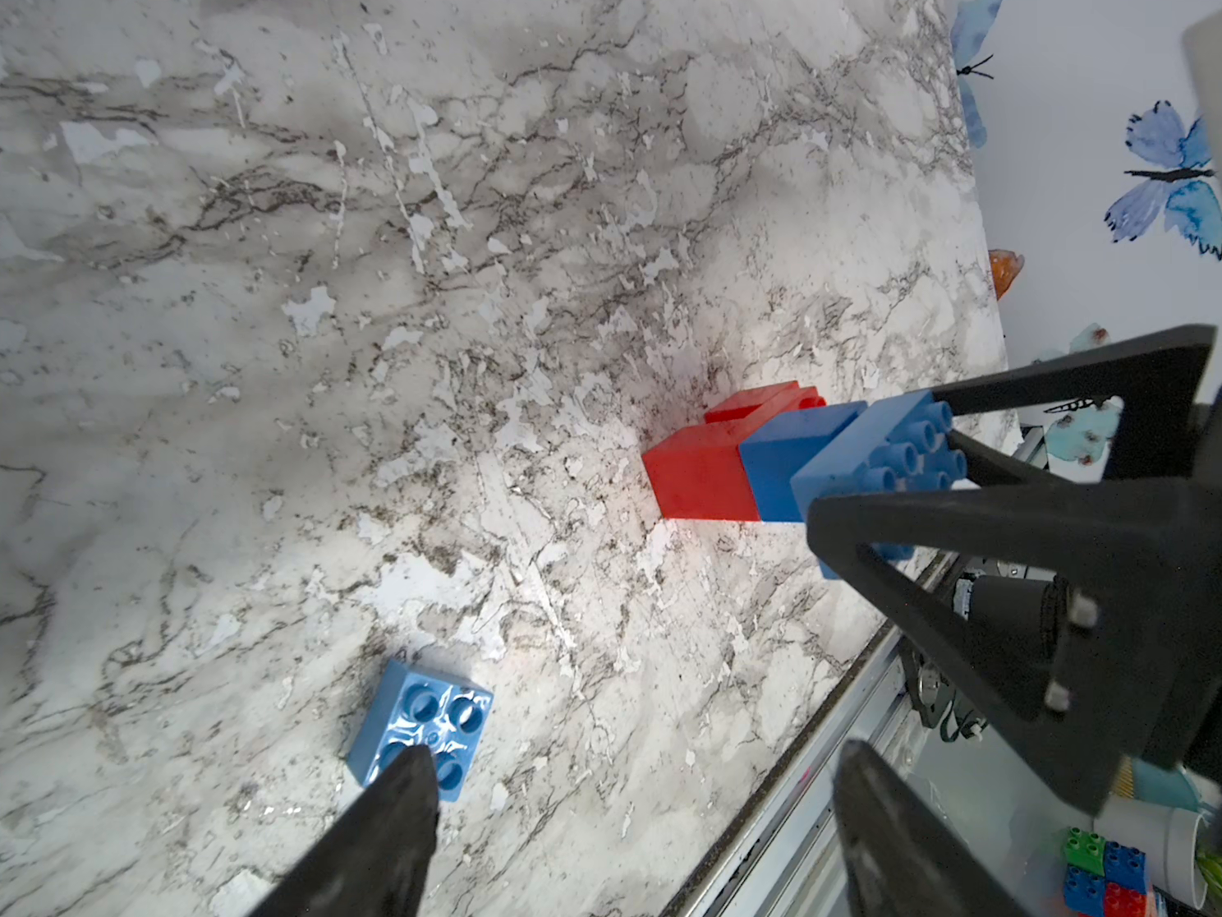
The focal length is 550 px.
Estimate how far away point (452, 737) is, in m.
0.180
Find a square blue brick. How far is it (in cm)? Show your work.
Pixel: (891, 453)
Endpoints: (797, 470), (946, 437)
Size in pixels = √((946 - 797)² + (470 - 437)²) = 153 px
Real size ≈ 4.1 cm
Distance from the camera = focal length · real size / size in pixels = 550 · 4.1 / 153 = 14.7 cm
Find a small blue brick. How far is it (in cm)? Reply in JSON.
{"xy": [1088, 901], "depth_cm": 59.0}
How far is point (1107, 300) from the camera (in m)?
0.601
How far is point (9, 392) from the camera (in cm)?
13.4
